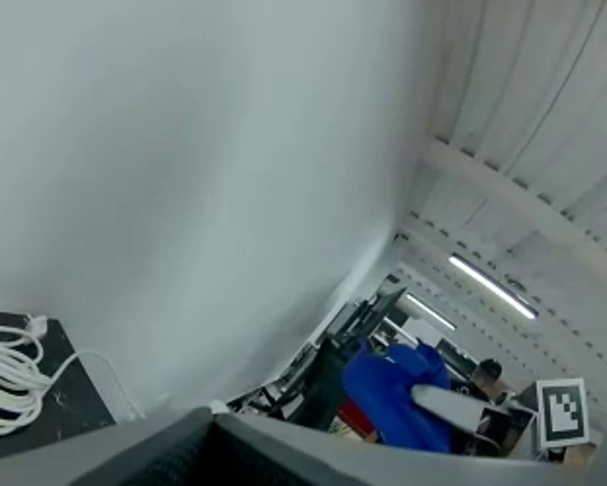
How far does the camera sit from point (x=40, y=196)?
Its depth is about 16.5 inches.
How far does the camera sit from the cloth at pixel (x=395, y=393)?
Its depth is about 11.1 inches.
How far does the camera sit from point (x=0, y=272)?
Its depth is about 15.5 inches.
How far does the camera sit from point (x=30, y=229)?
Its depth is about 16.8 inches.
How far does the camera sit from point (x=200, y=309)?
Its depth is about 48.5 inches.
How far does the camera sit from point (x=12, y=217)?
Its depth is about 15.0 inches.
